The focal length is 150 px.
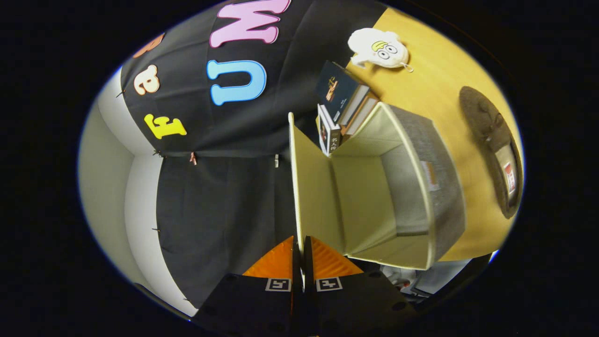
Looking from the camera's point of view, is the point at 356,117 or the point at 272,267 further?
the point at 356,117

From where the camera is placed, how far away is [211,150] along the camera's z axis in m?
1.105

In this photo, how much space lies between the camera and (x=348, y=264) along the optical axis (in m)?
0.084

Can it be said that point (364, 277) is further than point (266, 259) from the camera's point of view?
No

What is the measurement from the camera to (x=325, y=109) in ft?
1.716

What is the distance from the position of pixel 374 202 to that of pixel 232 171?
42.69 inches

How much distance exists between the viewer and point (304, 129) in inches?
40.81

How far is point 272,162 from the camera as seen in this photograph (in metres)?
1.245

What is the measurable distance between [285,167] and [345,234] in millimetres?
1015

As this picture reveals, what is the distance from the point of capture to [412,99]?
0.885ft

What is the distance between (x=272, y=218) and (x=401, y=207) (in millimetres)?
910

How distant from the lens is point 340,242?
252mm

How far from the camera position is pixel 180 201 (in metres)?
0.900

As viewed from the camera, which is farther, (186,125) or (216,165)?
(216,165)

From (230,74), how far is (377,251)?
954 millimetres

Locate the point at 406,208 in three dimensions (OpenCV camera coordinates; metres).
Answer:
(0.233, 0.087, 0.282)

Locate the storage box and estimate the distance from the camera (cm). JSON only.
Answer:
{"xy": [374, 196], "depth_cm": 32.4}

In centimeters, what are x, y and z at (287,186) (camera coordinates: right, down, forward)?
(-12.4, 11.1, 118.1)

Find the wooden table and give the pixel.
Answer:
(440, 89)
